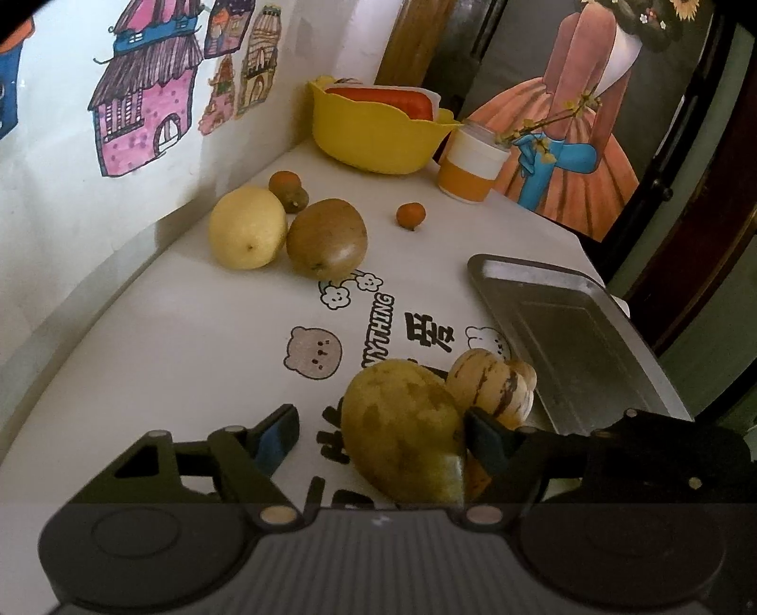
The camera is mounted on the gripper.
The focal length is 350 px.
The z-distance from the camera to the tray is 27.6 cm.
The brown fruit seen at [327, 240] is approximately 5.3 cm in width.
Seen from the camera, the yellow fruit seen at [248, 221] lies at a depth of 19.8 cm.
